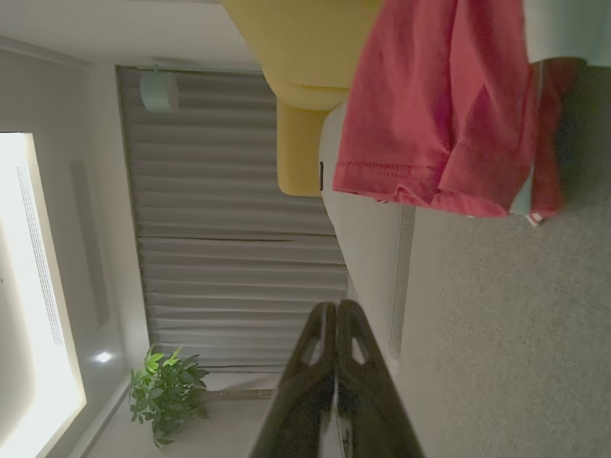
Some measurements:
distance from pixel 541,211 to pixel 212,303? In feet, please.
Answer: 13.8 ft
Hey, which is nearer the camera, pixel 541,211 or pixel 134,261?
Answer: Pixel 541,211
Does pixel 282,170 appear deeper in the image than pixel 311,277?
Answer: No
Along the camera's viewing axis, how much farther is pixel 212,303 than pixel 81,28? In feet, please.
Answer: 6.0 ft
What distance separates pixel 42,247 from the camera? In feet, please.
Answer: 9.8 ft
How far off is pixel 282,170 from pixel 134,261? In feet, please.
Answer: 6.4 ft
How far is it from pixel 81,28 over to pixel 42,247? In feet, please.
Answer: 5.1 ft
